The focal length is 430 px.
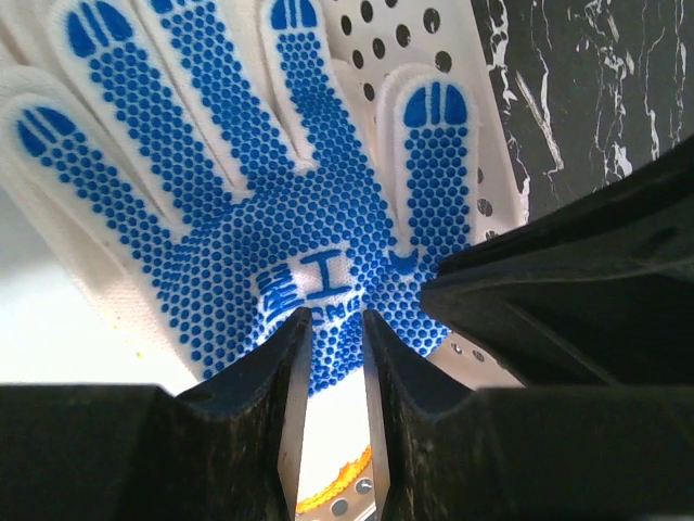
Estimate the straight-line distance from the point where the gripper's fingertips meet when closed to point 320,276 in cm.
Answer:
1.9

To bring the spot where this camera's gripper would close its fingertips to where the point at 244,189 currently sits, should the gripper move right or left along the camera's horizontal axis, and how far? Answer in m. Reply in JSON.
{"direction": "left", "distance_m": 0.036}

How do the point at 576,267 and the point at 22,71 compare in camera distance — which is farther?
the point at 22,71

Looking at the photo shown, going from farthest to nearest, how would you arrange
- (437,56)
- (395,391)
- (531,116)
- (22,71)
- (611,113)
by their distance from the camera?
(611,113), (531,116), (437,56), (22,71), (395,391)

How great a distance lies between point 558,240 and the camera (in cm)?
11.6

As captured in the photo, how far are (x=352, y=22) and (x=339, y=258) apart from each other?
104 millimetres

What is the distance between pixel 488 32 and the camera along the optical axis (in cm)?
26.0

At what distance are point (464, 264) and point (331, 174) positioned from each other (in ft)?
0.20

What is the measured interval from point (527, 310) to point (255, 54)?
13.8 centimetres

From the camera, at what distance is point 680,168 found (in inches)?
3.73

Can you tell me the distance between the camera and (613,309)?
101 mm

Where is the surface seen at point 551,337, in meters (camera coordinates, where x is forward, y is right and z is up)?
(0.115, 0.058, -0.020)

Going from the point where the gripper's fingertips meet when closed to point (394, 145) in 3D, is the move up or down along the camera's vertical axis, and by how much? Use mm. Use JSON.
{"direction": "up", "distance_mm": 62}

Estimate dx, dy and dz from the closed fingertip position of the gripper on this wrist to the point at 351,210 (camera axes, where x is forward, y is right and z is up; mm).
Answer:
(11, 6, 39)

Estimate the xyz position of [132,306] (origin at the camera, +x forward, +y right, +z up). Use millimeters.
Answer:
(156, -76, -16)

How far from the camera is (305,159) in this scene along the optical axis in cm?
16.6

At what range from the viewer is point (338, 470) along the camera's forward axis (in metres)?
0.18

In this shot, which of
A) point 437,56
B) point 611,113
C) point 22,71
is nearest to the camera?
point 22,71

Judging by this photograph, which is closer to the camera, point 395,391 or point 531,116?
point 395,391

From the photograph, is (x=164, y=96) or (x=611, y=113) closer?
(x=164, y=96)

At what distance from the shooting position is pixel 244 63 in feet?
0.54

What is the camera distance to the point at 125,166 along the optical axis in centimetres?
15.0

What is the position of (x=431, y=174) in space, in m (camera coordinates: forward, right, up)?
(0.156, 0.034, 0.033)

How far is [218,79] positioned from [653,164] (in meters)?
0.14

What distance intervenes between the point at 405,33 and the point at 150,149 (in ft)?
0.35

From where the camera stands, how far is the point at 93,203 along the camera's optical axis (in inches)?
5.70
